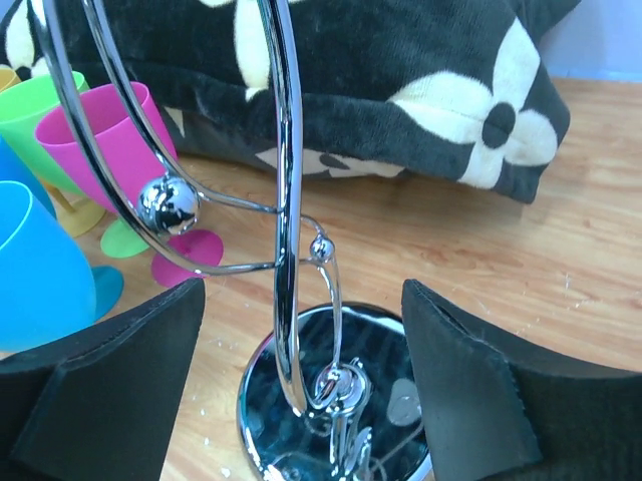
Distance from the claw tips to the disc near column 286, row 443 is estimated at 0.14 meters.
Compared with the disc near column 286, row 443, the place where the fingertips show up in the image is higher.
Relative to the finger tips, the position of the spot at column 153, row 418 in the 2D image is lower.
